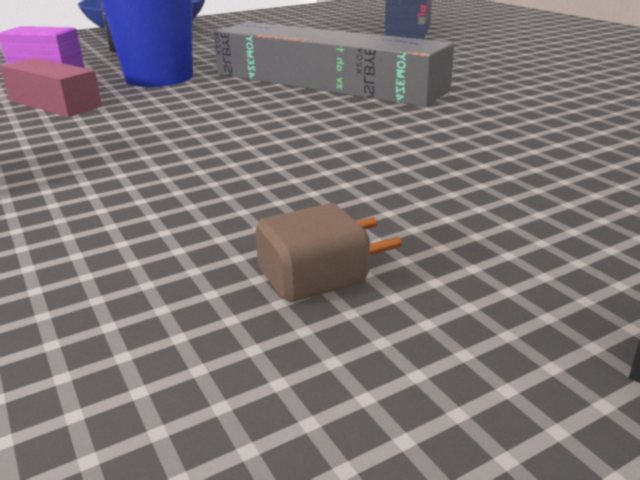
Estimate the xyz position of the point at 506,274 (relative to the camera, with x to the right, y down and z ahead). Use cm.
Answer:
(7.3, 1.3, 24.2)

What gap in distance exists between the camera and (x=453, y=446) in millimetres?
168

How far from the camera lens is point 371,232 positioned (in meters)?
0.274

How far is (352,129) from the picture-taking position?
0.393m

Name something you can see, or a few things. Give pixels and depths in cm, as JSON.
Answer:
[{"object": "box", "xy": [337, 61], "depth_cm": 45.1}, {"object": "block", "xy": [52, 86], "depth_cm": 42.4}]

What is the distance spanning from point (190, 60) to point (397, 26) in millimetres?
226

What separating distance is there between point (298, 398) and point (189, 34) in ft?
1.255

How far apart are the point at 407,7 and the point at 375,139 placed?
289mm

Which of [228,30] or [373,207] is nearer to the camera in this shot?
[373,207]

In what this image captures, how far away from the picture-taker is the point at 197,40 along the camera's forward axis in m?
0.644

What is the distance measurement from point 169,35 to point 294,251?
1.051ft

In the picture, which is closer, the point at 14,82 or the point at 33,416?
the point at 33,416

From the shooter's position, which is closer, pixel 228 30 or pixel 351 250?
pixel 351 250

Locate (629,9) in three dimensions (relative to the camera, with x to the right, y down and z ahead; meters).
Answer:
(1.675, -1.248, 3.360)

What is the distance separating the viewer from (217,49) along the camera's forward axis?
50.7 centimetres

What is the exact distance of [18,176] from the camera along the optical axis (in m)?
0.339

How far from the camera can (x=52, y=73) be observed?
42.9 cm

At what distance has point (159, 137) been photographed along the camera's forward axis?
1.273ft
